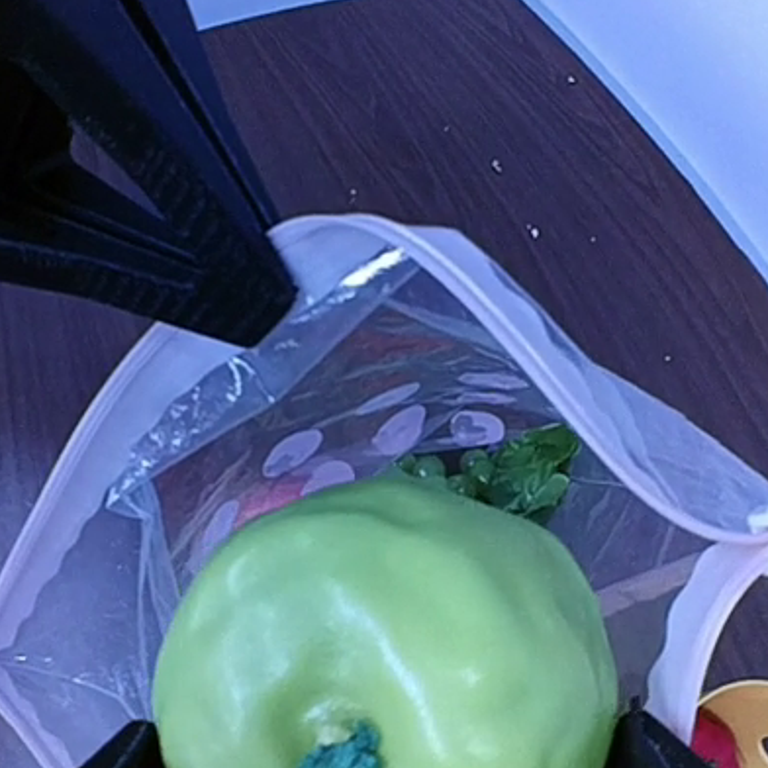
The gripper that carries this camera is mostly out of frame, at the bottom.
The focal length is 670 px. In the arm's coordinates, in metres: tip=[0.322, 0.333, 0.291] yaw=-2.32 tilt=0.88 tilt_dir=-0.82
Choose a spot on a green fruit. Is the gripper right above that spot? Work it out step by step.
Green fruit: at (384, 690)
Spot straight below the gripper: (390, 757)
Offset right in the image ≈ -0.002 m
Offset up in the image ≈ 0.010 m
Image right, in the arm's axes = (cos(yaw), sin(yaw)) = (cos(-2.32), sin(-2.32)) = (-0.681, -0.732)
Image up, in the arm's axes = (-sin(yaw), cos(yaw)) = (0.732, -0.681)
Move = offset right × image right + offset up × image up = -0.002 × (-0.681, -0.732) + 0.010 × (0.732, -0.681) = (0.009, -0.005) m
Goal = tip + move = (0.322, 0.333) + (0.009, -0.005) = (0.331, 0.328) m
Length of the move = √(0.009² + (-0.005)²) = 0.010 m
Lined up (within 0.02 m)? 0.010 < 0.02, so yes
